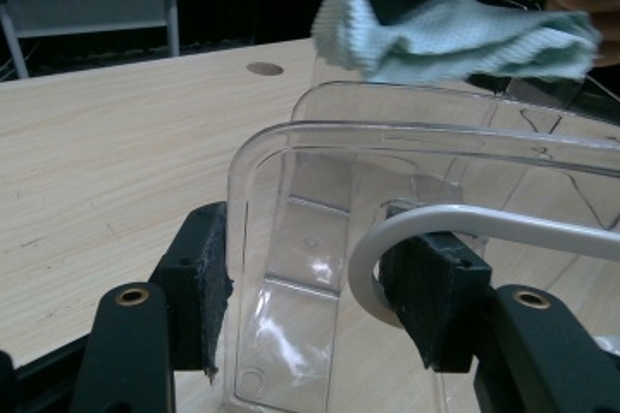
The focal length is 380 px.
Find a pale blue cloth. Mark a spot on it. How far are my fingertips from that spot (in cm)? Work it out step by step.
Where the fingertips would meet: pixel (305, 231), depth ≈ 11.4 cm
Pale blue cloth: pixel (455, 38), depth ≈ 18.4 cm
Ahead = object depth − fingertip depth = 18.4 − 11.4 = 7.0 cm
Right of the fingertips ≈ 8.0 cm
Down from the fingertips ≈ -9.1 cm
Distance = √(ahead² + right² + down²) = √(7.0² + 8.0² + (-9.1)²) = 14.0 cm
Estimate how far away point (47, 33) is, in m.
1.669
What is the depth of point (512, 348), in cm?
5.7
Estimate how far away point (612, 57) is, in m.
0.194
